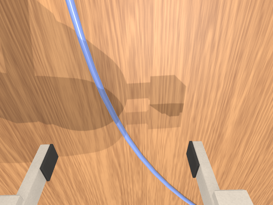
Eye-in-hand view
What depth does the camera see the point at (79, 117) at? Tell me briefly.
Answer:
Close to 15.3 cm.
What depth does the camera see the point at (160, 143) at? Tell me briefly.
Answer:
Close to 17.8 cm.
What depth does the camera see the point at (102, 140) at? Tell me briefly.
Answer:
Close to 17.1 cm.
